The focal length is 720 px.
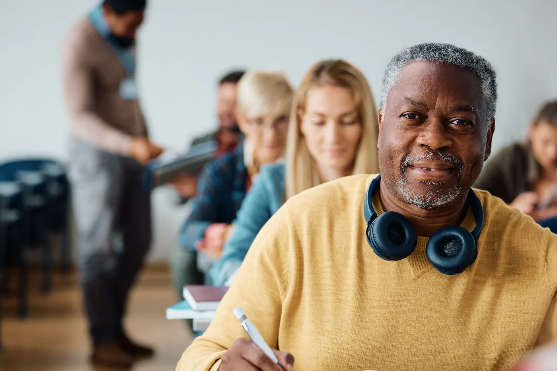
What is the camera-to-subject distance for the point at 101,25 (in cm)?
370

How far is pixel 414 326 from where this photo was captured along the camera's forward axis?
3.69ft

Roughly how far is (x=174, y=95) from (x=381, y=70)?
5552 mm

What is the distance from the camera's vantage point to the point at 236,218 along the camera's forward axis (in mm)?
2469

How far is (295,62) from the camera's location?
679 cm

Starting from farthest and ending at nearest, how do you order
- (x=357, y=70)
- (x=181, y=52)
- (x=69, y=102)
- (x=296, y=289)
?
(x=181, y=52)
(x=69, y=102)
(x=357, y=70)
(x=296, y=289)

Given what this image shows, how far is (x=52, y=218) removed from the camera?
6.13m

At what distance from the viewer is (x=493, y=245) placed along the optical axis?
1.18 meters

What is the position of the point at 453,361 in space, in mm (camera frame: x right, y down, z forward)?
(272, 275, 1129)

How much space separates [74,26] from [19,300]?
2.04m

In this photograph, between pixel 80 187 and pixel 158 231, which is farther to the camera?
pixel 158 231

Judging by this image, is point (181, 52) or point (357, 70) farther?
point (181, 52)

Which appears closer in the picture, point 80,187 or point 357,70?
point 357,70

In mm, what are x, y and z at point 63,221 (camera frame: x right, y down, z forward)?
(-1919, 320, 6405)

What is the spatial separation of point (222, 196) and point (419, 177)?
5.33ft

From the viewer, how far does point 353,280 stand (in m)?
1.14

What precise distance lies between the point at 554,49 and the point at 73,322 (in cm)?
497

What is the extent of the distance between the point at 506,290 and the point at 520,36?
243 inches

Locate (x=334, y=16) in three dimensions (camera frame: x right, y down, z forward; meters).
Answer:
(0.52, -1.57, 6.82)

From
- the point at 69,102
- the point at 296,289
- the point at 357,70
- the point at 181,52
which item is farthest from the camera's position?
the point at 181,52

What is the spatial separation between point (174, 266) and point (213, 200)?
0.56 metres

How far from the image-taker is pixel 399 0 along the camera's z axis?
22.5 ft

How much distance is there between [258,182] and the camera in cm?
207
